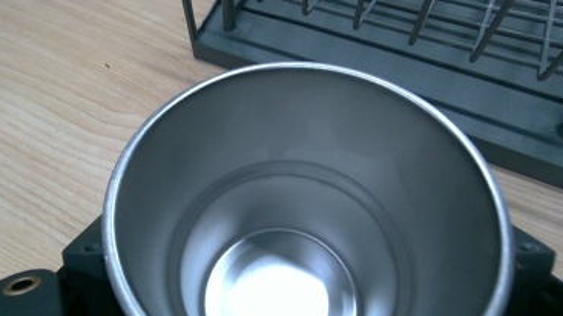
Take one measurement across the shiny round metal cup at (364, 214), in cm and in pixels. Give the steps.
Physical size ≈ 6.7 cm
Edge pixels: (103, 216), (505, 213)
Size in the image = √((505 − 103)² + (216 − 213)²) = 402 px
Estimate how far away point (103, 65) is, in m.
0.22
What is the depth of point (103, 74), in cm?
21.8
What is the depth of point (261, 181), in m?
0.10
